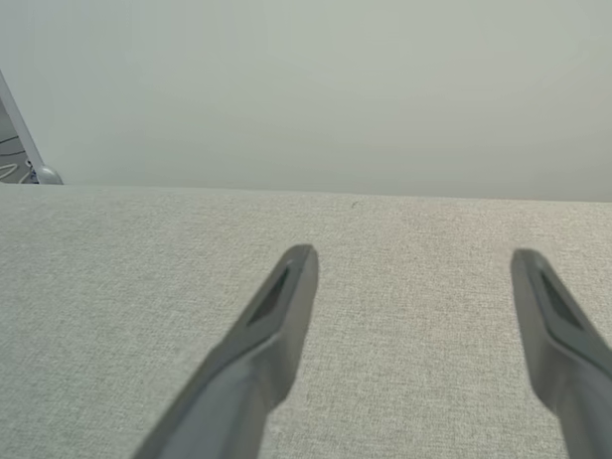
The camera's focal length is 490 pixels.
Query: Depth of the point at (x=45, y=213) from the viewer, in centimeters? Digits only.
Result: 52.3
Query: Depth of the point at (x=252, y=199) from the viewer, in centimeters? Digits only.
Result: 50.2
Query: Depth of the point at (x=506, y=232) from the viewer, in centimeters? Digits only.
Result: 39.3
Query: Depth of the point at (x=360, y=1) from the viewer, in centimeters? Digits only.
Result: 58.1
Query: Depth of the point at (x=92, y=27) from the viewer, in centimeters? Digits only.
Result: 73.8
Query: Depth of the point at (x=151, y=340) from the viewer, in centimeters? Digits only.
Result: 33.7
